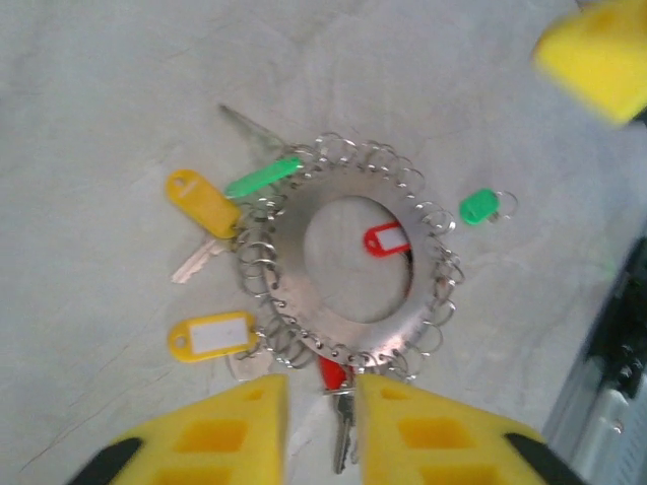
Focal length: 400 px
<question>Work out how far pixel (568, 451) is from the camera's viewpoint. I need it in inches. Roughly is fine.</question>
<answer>Depth: 13 inches.</answer>
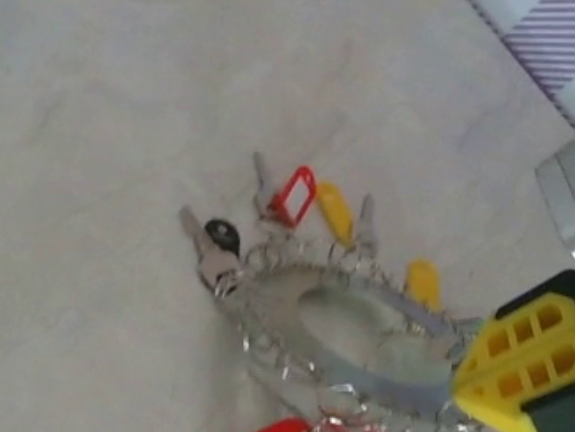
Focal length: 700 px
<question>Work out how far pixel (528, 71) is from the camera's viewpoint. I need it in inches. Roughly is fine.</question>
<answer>Depth: 31 inches.</answer>
